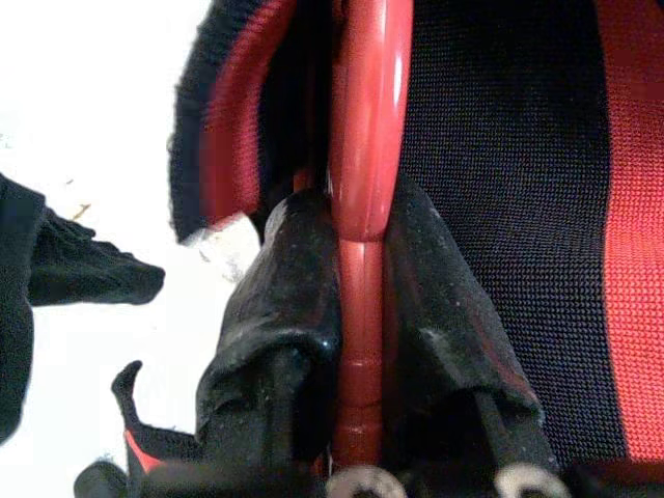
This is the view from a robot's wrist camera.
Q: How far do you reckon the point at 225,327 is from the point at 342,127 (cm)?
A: 3 cm
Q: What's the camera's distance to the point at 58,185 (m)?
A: 0.70 m
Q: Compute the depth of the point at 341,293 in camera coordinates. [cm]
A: 6 cm
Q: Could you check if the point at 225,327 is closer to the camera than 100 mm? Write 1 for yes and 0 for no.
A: 1
